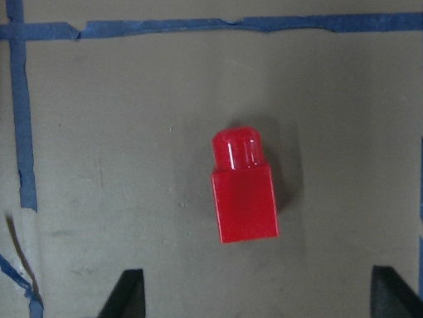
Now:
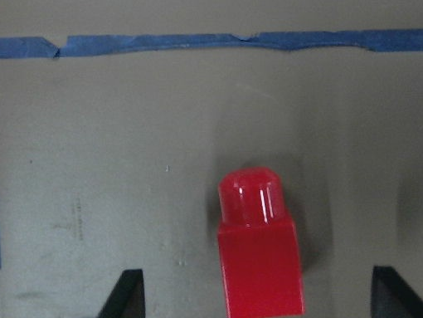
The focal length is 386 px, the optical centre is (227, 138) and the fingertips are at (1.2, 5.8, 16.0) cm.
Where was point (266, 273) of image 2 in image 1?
[249, 206]
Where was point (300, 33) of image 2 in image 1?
[276, 18]
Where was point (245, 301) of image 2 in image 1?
[233, 227]
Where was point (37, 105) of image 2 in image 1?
[63, 79]
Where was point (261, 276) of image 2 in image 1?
[245, 208]
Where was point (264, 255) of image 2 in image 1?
[247, 192]
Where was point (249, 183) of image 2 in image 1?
[235, 139]
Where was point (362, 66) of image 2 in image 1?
[326, 44]
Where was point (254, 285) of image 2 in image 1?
[240, 215]
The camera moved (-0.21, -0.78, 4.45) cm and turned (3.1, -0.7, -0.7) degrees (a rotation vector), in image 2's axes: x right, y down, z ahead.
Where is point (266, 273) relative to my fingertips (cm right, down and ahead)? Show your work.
In image 1: (249, 206)
Lens distortion: small
With the camera's turn undone = (249, 206) rotated by (-3.1, 0.7, 0.7) degrees = (253, 228)
Parallax in y = 228 − 273 = -45 px
Pixels from centre = 228 − 138 = 90 px
Depth = (focal length × move down − pixels from centre × move ahead) ÷ parallax = (386 × (-0.78) − 90 × 4.45) ÷ (-45) = (-301.08 − 400.5) ÷ (-45) = -701.58 ÷ (-45) = 15.6 cm
Right of the camera = (x − centre x) × depth ÷ focal length = (266 − 227) × 15.6 ÷ 386 = 1.6 cm
Down from the camera = (y − centre y) × depth ÷ focal length = (273 − 138) × 15.6 ÷ 386 = 5.5 cm
Offset = (right, down, depth) − fingertips = (1.6, 5.5, 15.6) − (1.2, 5.8, 16.0) = (0.4, -0.3, -0.4) cm
Between the fingers? yes
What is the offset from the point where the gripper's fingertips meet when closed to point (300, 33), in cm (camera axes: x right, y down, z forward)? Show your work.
In image 1: (276, 18)
Lens distortion: small
With the camera's turn undone = (276, 18) rotated by (-3.1, 0.7, 0.7) degrees = (281, 41)
Parallax in x = 281 − 300 = -19 px
Pixels from centre = 281 − 227 = 54 px
Depth = (focal length × move right − pixels from centre × move ahead) ÷ parallax = (386 × (-0.21) − 54 × 4.45) ÷ (-19) = (-81.06 − 240.3) ÷ (-19) = -321.36 ÷ (-19) = 16.9 cm
Right of the camera = (x − centre x) × depth ÷ focal length = (300 − 227) × 16.9 ÷ 386 = 3.2 cm
Down from the camera = (y − centre y) × depth ÷ focal length = (33 − 138) × 16.9 ÷ 386 = -4.6 cm
Offset = (right, down, depth) − fingertips = (3.2, -4.6, 16.9) − (1.2, 5.8, 16.0) = (2.0, -10.4, 0.9) cm
Between the fingers? no
